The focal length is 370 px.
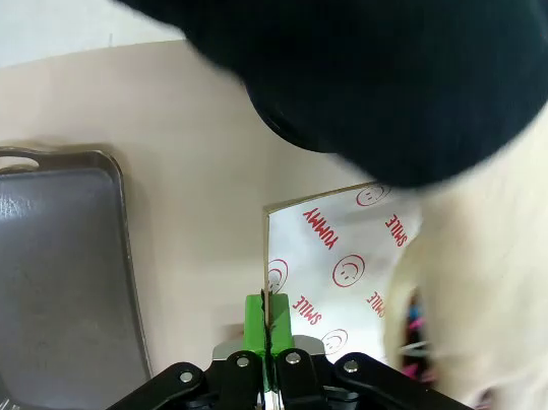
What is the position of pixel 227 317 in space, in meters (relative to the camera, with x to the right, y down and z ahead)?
(-0.052, 0.126, 0.397)

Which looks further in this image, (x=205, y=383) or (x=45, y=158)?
(x=45, y=158)

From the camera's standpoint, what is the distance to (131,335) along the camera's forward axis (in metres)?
0.390

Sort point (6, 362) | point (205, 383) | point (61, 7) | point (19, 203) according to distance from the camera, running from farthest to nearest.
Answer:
point (6, 362) → point (19, 203) → point (61, 7) → point (205, 383)

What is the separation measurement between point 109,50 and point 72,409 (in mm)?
469

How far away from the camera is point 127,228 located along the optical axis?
35.9cm

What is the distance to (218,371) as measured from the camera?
0.324ft

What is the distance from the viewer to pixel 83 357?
39.1 centimetres

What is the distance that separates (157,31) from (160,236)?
0.693 ft

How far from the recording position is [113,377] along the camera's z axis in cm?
40.1

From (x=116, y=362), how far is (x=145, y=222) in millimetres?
189

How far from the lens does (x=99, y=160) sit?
33.4 centimetres

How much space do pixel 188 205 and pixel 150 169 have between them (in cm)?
5.3

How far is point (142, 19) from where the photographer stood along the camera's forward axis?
323mm

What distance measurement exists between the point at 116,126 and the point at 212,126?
99 millimetres

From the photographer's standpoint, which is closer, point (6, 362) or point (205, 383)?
point (205, 383)

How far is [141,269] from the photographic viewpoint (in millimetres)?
376

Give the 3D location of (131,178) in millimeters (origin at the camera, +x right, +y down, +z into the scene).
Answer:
(-144, -27, 355)

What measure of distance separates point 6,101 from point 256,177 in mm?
294

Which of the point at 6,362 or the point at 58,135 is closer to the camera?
the point at 58,135

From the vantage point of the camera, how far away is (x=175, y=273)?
38.1cm

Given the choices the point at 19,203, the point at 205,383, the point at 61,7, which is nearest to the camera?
the point at 205,383

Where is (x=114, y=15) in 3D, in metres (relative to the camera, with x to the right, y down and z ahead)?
(-0.162, -0.195, 0.318)
